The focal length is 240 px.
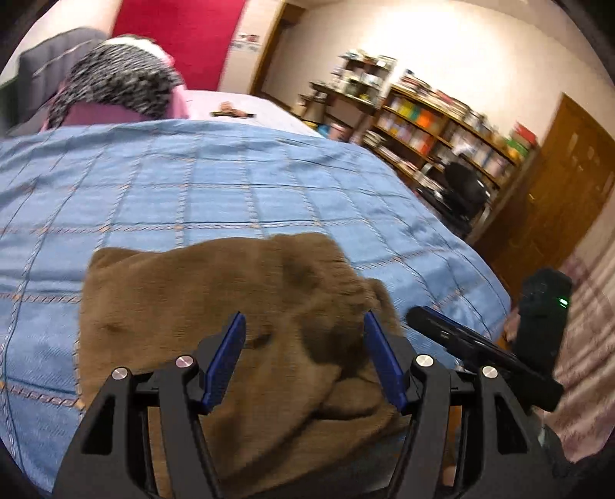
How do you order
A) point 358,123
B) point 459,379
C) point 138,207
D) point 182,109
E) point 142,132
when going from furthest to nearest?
point 358,123 → point 182,109 → point 142,132 → point 138,207 → point 459,379

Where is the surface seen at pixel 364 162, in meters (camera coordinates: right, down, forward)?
(0.225, -0.336, 0.815)

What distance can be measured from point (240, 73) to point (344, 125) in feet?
6.12

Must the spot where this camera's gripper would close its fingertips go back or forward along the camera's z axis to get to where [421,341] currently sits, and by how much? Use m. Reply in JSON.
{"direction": "forward", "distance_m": 0.177}

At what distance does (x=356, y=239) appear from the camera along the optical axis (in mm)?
468

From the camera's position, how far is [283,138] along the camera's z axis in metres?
0.71

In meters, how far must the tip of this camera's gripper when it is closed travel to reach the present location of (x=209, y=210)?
0.32

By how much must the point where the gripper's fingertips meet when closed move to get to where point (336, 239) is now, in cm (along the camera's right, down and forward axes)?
(6.0, -6.2, 31.7)

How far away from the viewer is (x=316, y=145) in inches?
29.92

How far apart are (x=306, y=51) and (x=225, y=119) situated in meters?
3.77

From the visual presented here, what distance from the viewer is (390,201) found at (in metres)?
0.67

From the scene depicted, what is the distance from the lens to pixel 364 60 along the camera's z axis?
7.638 feet

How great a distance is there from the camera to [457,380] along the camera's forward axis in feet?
0.20

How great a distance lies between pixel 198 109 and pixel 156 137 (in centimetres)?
123.7

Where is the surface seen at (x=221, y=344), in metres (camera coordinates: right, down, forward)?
(-0.032, 0.035, 0.082)

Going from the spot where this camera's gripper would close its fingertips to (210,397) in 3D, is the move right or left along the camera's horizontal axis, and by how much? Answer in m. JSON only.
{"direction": "left", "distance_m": 0.028}

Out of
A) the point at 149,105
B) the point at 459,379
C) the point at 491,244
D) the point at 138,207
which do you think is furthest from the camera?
the point at 491,244

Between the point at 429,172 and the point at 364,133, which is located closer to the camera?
the point at 429,172

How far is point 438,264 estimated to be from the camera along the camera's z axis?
47.4cm

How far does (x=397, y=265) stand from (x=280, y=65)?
5.86 metres

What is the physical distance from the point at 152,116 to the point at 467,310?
1257 mm

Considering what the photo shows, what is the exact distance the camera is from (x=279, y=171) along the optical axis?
0.57 metres

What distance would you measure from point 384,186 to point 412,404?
0.77 m

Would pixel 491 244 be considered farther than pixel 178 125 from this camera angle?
Yes

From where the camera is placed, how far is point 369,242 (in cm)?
47.5

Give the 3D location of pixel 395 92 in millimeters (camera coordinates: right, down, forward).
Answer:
(1034, -1826, 2082)

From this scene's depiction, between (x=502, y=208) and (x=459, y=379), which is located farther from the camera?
(x=502, y=208)
